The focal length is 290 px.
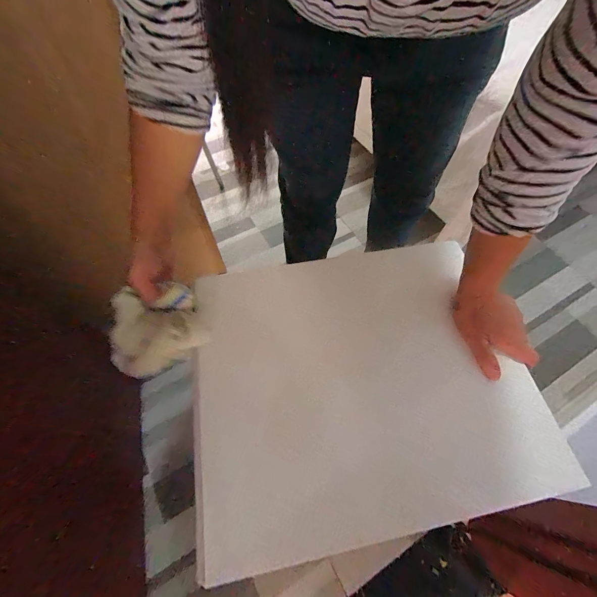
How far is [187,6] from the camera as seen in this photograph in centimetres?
23.6

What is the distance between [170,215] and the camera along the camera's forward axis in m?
0.412

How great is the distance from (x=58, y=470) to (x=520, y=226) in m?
0.982

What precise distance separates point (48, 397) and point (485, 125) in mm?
1252

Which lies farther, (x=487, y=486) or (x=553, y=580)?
(x=553, y=580)

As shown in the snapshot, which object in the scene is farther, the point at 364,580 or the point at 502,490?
the point at 364,580

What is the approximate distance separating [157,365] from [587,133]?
19.84 inches

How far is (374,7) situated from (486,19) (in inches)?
3.30

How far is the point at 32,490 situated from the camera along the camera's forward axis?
62.0 centimetres

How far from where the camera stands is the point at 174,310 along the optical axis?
38.7cm

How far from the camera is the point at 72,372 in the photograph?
27.87 inches

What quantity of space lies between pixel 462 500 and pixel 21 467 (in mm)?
816

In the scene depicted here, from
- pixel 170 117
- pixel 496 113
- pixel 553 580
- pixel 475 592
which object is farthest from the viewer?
pixel 496 113

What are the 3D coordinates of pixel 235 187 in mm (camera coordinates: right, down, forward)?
(-274, -484, 1278)

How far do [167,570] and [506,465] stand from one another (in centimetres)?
73.8

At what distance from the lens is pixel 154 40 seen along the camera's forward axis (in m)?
0.258

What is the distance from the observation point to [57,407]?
67.7cm

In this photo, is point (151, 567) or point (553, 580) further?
point (151, 567)

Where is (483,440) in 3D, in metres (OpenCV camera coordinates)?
(0.232, 0.178, 0.368)

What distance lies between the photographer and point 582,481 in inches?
13.26

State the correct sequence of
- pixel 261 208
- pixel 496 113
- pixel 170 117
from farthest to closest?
1. pixel 261 208
2. pixel 496 113
3. pixel 170 117

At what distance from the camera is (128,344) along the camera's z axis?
14.87 inches

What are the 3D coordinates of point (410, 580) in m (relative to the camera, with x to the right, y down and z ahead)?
(0.248, 0.624, 0.649)
